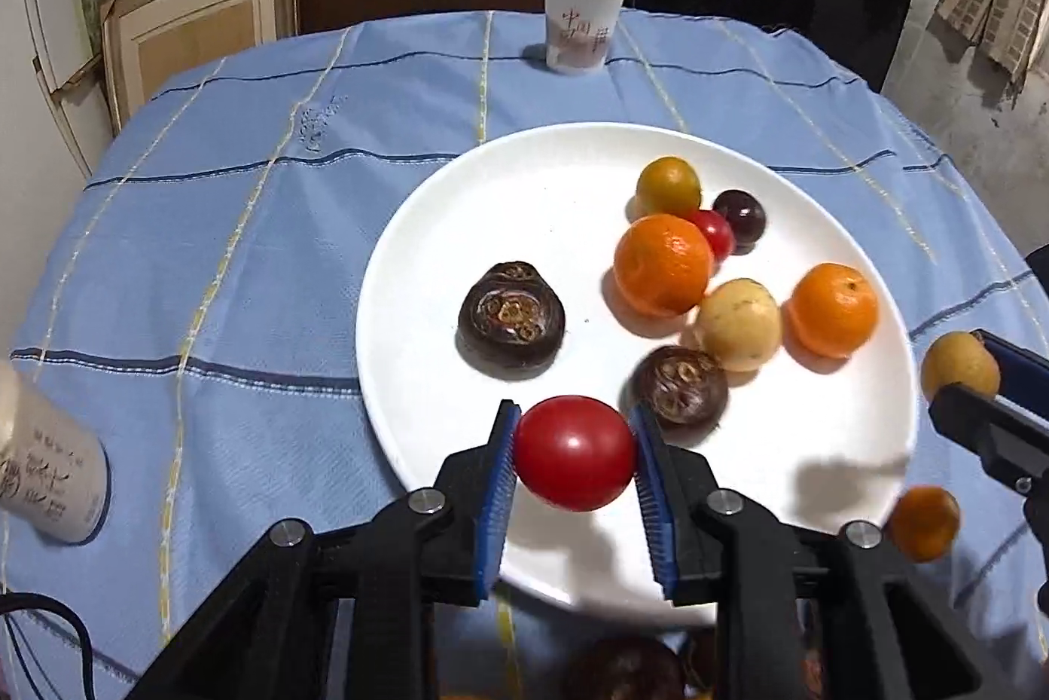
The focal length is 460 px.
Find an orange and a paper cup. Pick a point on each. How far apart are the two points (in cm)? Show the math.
Orange: at (661, 258), depth ≈ 19.0 cm
Paper cup: at (581, 3), depth ≈ 31.6 cm
Gap across the image ≈ 22.2 cm
Depth gap = 31.6 - 19.0 = 12.6 cm
Total distance = √(gap across the image² + depth gap²) = √(22.2² + 12.6²) = 25.5 cm
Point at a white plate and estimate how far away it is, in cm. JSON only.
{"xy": [815, 444], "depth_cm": 18.3}
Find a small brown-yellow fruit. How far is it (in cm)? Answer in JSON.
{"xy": [958, 356], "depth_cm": 10.5}
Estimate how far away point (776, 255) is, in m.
0.248
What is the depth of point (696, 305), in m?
0.198
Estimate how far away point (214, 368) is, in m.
0.172
